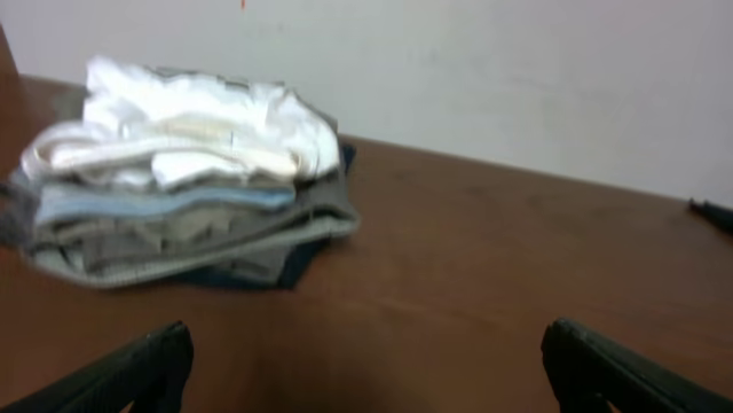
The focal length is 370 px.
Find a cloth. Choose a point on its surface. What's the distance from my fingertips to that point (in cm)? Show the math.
Where the fingertips would meet: at (365, 338), depth ≈ 9.5 cm
Cloth: at (181, 127), depth ≈ 31.8 cm
Ahead = object depth - fingertip depth = 31.8 - 9.5 = 22.3 cm
Right of the fingertips ≈ -16.1 cm
Down from the fingertips ≈ -10.2 cm
Straight-line distance = √(ahead² + right² + down²) = √(22.3² + (-16.1)² + (-10.2)²) = 29.3 cm
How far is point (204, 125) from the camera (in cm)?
33.0
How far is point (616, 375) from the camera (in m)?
0.069
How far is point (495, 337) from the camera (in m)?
0.335
